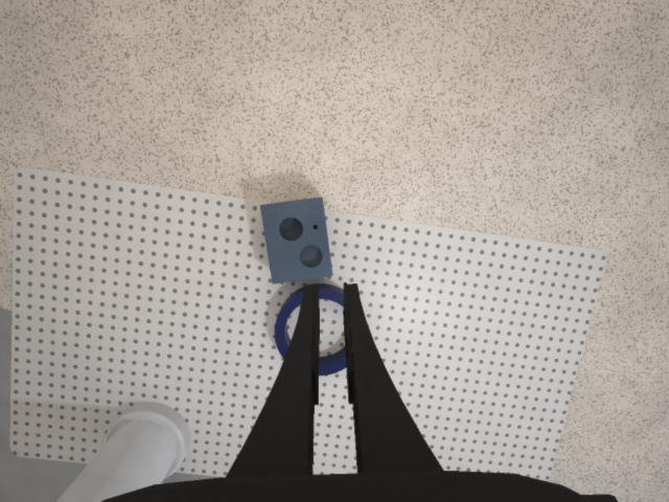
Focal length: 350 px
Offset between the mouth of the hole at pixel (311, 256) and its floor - 1.0 cm
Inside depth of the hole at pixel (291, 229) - 2.0 cm
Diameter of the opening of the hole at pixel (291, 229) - 2.3 cm
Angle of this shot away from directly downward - 9 degrees
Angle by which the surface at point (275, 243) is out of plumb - 90 degrees
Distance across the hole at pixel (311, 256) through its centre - 2.3 cm
